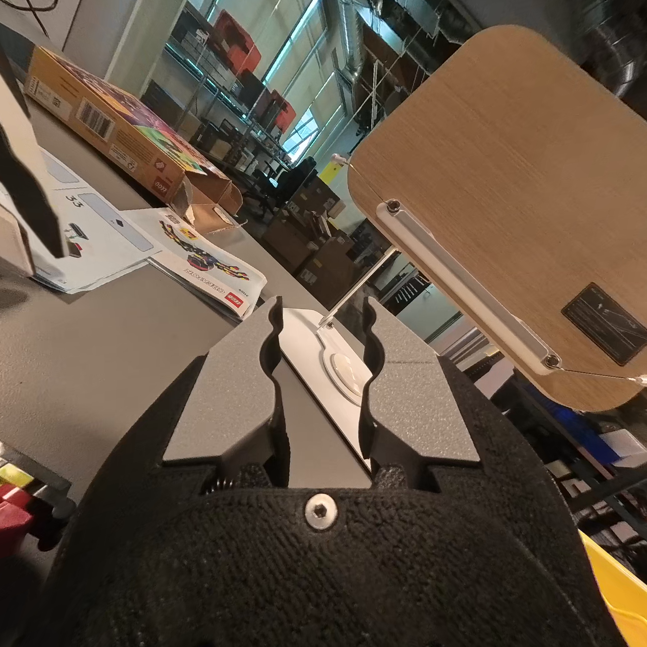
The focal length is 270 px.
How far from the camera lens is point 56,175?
192 mm

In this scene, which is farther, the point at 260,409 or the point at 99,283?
the point at 99,283

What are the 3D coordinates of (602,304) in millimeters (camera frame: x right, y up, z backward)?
(251, 17, -244)

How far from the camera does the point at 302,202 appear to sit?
3736 mm

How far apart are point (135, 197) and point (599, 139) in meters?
0.448

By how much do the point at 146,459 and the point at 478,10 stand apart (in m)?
3.126

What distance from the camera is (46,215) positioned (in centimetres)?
13.7

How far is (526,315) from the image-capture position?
0.250 metres

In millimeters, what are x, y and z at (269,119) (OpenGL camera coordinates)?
(-825, 3138, -4168)

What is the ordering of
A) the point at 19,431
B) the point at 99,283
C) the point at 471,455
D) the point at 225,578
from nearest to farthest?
the point at 225,578
the point at 471,455
the point at 19,431
the point at 99,283

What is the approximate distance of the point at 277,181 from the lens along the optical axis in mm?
3828

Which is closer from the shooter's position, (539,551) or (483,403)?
(539,551)

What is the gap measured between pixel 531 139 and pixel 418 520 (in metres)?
0.345

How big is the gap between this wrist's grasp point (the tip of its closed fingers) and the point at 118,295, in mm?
133

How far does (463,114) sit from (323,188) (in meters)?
3.869

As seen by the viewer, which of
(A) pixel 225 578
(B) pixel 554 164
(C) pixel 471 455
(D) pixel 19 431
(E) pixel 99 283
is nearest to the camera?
(A) pixel 225 578

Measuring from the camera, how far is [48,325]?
0.434 feet

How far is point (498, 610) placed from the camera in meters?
0.039

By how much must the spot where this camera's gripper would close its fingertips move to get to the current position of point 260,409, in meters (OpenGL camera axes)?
(-0.017, -0.037, 0.079)

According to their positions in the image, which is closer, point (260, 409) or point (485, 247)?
point (260, 409)

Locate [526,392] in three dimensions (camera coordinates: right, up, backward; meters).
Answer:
(1.550, -0.527, -2.076)

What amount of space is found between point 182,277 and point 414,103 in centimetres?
27.9

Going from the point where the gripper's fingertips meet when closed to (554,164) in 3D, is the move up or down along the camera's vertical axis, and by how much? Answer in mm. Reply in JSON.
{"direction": "up", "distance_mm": 135}

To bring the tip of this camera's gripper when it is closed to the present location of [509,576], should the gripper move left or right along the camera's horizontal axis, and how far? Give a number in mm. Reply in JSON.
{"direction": "right", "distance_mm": 29}

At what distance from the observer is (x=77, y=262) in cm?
16.7

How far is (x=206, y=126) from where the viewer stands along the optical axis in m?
3.340

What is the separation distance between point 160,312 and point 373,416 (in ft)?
0.577
